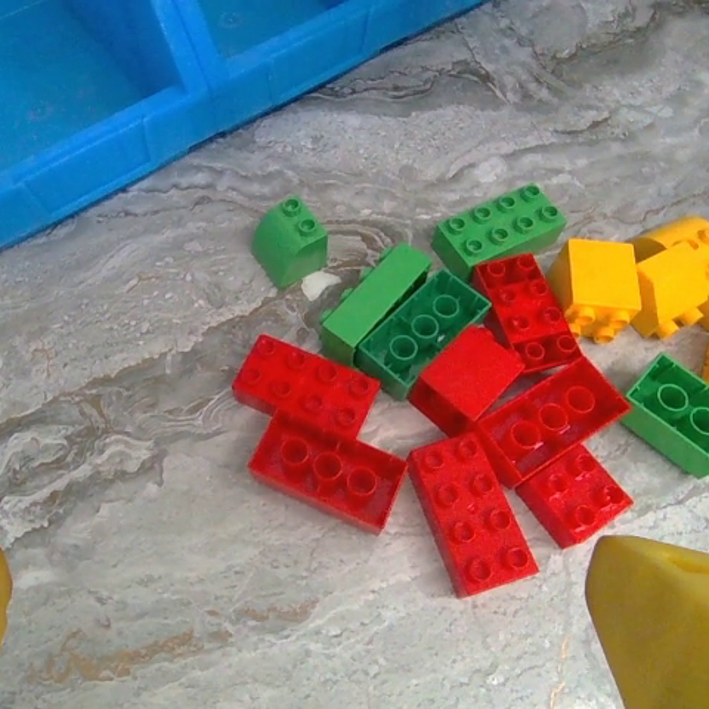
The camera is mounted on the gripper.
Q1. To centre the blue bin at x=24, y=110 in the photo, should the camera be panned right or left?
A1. left

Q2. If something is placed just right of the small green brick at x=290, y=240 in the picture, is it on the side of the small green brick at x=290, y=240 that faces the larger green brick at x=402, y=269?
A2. yes

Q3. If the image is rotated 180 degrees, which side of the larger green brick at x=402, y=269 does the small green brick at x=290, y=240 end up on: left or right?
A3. right

